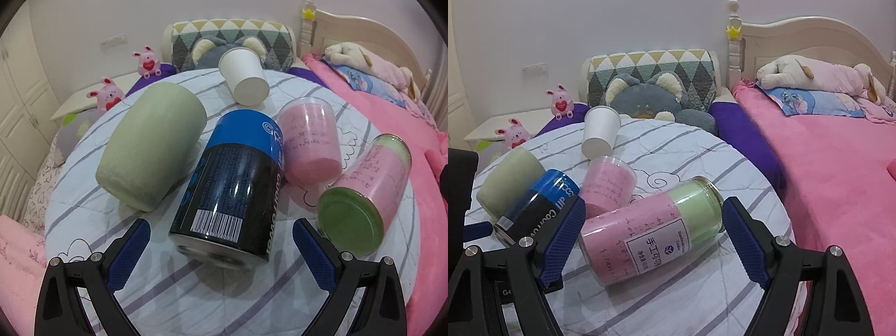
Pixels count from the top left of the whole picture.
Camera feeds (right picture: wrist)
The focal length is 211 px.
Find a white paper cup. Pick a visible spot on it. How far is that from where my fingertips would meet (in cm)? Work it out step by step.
Where the fingertips would meet: pixel (654, 202), depth ≈ 12.9 cm
White paper cup: pixel (600, 133), depth ≈ 33.4 cm
Forward = object depth - fingertip depth = 33.4 - 12.9 = 20.5 cm
Right of the fingertips ≈ -8.5 cm
Down from the fingertips ≈ -5.5 cm
Distance = sqrt(forward^2 + right^2 + down^2) = sqrt(20.5^2 + (-8.5)^2 + (-5.5)^2) = 22.9 cm
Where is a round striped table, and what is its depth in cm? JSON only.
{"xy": [680, 303], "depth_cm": 14.4}
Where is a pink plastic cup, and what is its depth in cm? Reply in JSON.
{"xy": [607, 185], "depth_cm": 22.1}
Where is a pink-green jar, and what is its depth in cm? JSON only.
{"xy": [649, 231], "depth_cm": 15.6}
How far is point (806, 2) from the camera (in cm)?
77.5
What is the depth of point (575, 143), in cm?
40.7
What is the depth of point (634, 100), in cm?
89.2
